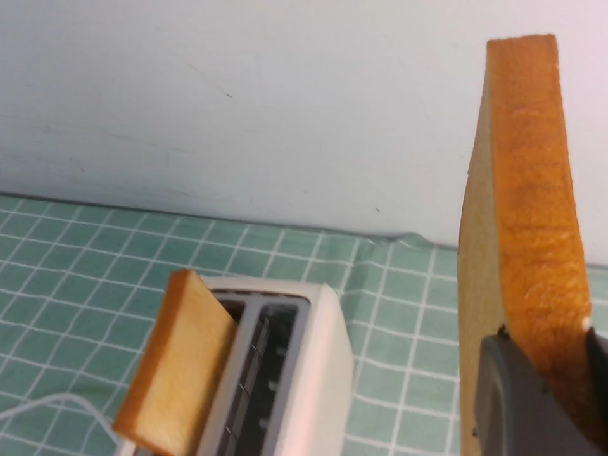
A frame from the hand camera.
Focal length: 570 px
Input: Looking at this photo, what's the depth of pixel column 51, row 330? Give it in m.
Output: 0.669 m.
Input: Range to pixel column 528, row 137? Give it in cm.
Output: 12.4 cm.
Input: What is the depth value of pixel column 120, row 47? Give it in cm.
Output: 56.7 cm.
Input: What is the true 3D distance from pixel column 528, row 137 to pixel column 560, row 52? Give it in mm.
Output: 359 mm.
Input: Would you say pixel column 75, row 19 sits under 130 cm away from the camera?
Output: Yes.
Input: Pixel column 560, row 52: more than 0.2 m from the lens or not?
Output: Yes.
